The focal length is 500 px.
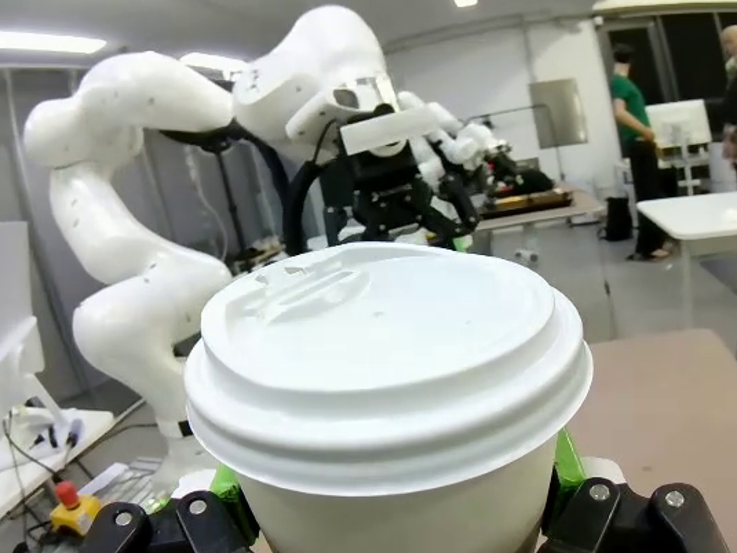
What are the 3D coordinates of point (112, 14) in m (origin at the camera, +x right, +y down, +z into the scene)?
(-1.690, -1.741, 2.699)

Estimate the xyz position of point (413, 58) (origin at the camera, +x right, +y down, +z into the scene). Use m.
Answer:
(0.576, -2.774, 5.979)

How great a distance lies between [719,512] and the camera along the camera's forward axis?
323 mm

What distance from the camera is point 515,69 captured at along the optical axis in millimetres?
5665

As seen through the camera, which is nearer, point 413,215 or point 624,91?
point 413,215

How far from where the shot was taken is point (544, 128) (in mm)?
5720

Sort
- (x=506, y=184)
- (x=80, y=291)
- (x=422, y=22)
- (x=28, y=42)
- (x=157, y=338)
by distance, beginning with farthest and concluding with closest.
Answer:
(x=422, y=22) → (x=80, y=291) → (x=28, y=42) → (x=506, y=184) → (x=157, y=338)

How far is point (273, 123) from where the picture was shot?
21.18 inches

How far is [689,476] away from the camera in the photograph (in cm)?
38.1

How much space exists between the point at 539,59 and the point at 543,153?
118.5cm

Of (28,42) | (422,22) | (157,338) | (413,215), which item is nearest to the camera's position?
(413,215)

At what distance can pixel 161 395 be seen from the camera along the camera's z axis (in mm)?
627

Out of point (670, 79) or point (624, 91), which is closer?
point (624, 91)

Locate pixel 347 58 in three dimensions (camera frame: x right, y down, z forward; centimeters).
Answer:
(-2.2, -23.5, 50.7)

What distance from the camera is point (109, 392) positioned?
3.340 meters

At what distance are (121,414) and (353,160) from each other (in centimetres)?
333.6

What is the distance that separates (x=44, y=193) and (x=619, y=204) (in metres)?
4.868

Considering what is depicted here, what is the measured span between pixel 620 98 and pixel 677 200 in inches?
93.23

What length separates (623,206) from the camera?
4459 mm

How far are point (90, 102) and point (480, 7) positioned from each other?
5.191 meters

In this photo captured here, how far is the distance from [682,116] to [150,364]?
4984 mm

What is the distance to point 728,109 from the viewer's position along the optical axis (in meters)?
2.207

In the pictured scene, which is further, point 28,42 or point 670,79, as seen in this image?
point 670,79
